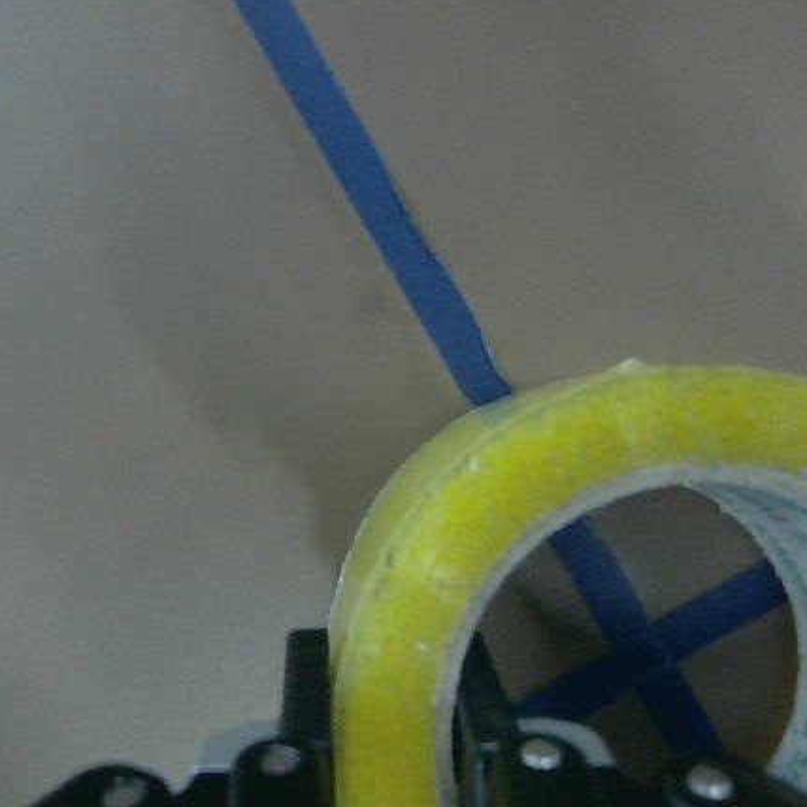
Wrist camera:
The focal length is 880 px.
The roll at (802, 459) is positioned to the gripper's right.
